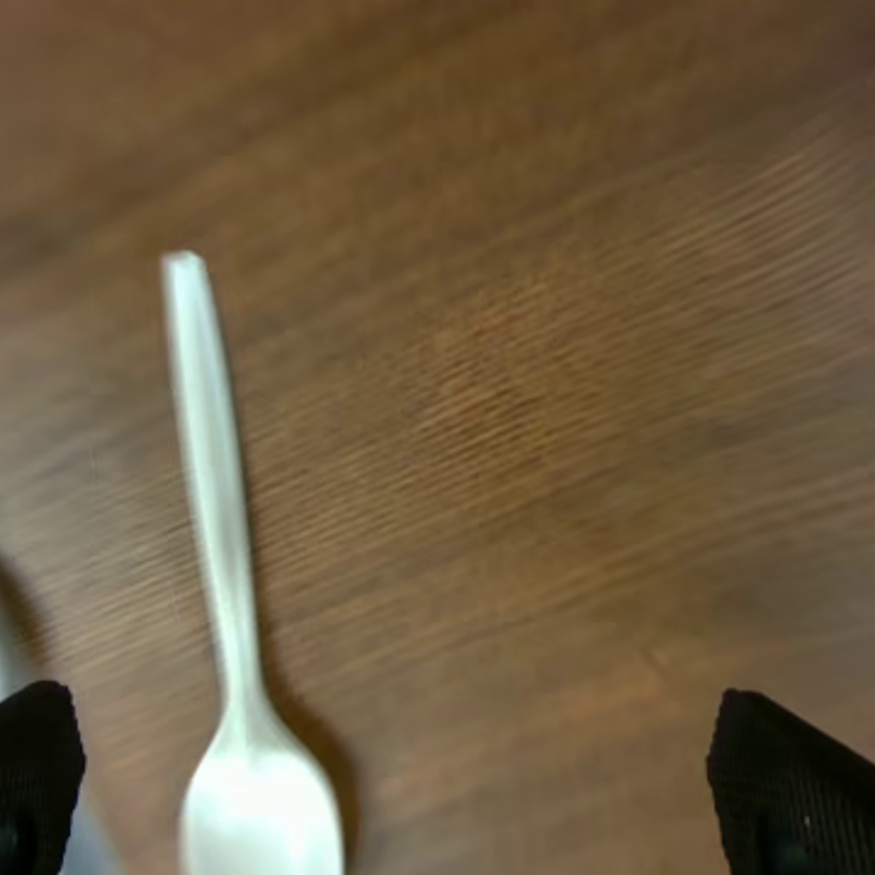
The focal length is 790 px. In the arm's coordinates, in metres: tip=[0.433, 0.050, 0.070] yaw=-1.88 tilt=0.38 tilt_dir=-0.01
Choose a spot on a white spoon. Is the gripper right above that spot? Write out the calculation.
White spoon: pixel (258, 817)
Where the gripper would land: (437, 568)
Gap right in the image: about -0.040 m
Gap up in the image: about -0.061 m
Image right, in the arm's axes = (cos(yaw), sin(yaw)) = (cos(-1.88), sin(-1.88)) = (-0.304, -0.953)
Image up, in the arm's axes = (-sin(yaw), cos(yaw)) = (0.953, -0.304)
Move = gap right * image right + gap up * image up = -0.040 * (-0.304, -0.953) + (-0.061) * (0.953, -0.304) = (-0.046, 0.057) m
Target = tip + move = (0.433, 0.050) + (-0.046, 0.057) = (0.387, 0.107) m
Length of the move = sqrt((-0.046)^2 + 0.057^2) = 0.073 m
Lined up (within 0.02 m)? 0.073 >= 0.02, so no
